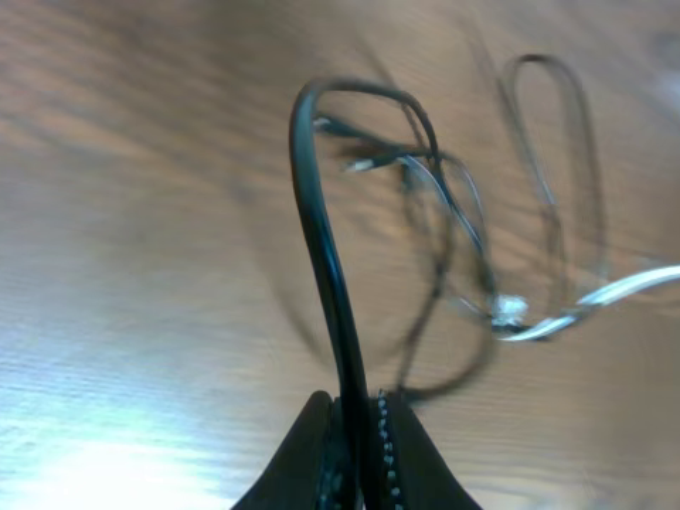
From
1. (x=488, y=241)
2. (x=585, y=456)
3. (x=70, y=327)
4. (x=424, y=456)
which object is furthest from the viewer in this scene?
(x=585, y=456)

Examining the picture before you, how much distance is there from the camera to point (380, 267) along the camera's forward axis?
0.312m

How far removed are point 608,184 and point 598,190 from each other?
0.60 inches

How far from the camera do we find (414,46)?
322mm

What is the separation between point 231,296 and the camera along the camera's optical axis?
0.891 feet

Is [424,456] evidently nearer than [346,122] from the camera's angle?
Yes

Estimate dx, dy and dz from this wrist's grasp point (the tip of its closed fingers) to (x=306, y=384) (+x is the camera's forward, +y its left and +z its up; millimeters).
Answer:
(196, 24, -48)

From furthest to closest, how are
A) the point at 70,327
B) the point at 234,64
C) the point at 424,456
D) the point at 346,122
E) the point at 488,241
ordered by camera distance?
the point at 488,241
the point at 346,122
the point at 234,64
the point at 70,327
the point at 424,456

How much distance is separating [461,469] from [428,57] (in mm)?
306

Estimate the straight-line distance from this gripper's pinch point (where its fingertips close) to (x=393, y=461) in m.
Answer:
0.027

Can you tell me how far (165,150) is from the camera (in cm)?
25.6

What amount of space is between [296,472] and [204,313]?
0.702 feet

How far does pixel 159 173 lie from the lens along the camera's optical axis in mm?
254

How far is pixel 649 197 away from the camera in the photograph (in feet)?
1.437

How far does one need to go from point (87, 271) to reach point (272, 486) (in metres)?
0.219

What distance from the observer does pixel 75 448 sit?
240mm

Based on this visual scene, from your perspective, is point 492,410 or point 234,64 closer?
point 234,64

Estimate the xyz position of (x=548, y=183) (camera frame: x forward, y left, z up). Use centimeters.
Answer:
(37.9, -17.6, 6.0)

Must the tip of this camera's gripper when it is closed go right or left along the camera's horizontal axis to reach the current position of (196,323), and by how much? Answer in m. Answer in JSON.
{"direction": "left", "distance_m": 0.084}

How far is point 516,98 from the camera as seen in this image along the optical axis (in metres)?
0.363

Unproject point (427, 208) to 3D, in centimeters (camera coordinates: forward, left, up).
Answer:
(32.8, -6.3, 3.3)

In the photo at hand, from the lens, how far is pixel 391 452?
7.3 cm

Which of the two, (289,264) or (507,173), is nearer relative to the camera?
(289,264)

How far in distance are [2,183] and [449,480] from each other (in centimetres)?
25.0

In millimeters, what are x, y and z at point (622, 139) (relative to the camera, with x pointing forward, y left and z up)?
(420, -266, 109)

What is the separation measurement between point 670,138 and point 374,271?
1.208ft

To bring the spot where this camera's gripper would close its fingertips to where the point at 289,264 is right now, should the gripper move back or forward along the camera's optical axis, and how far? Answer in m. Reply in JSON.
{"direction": "forward", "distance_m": 0.191}
